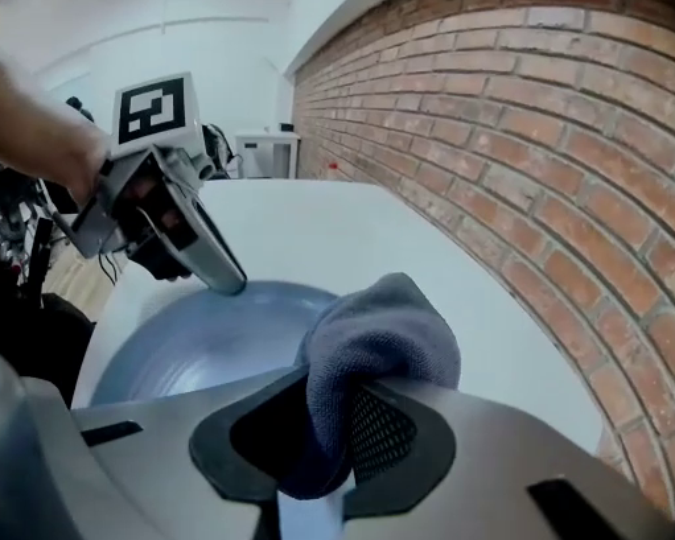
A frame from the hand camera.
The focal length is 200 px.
Input: Work out whether the plate at (188,341) or the cloth at (369,349) is the more distant one.
Output: The plate
Input: How far away does pixel (344,153) sit from the point where this was shot, in cm?
Output: 88.3 cm
Input: How far from the camera would you say pixel (354,97) is, in cm?
Output: 71.9 cm
Input: How far away does pixel (371,156) sit from the point where this was shot, in cm?
Output: 68.1 cm
Input: Of pixel (416,174) and pixel (470,256), which is a longer way from the camera?
Output: Pixel (416,174)
Input: Need depth of pixel (465,106) from the camera. [cm]
Output: 32.0 cm
Input: Find the distance between pixel (242,229) and the camera. [cm]
Output: 32.3 cm
